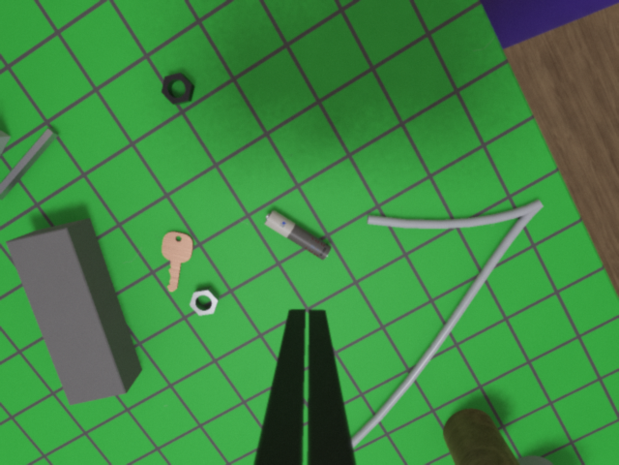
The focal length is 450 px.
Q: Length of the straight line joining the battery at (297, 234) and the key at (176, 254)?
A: About 8.0 cm
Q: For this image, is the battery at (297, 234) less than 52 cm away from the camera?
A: Yes
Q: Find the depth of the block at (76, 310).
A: About 27.1 cm
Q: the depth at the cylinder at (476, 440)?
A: About 28.9 cm
